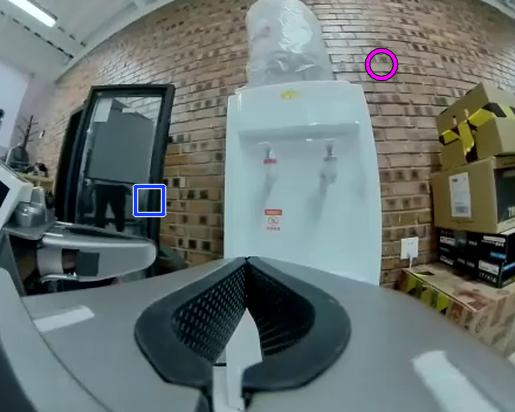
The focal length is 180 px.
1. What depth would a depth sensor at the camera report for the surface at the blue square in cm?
I'd say 54 centimetres.
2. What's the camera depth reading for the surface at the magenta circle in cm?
That's 62 centimetres.
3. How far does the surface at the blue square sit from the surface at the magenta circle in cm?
I get 122 centimetres.
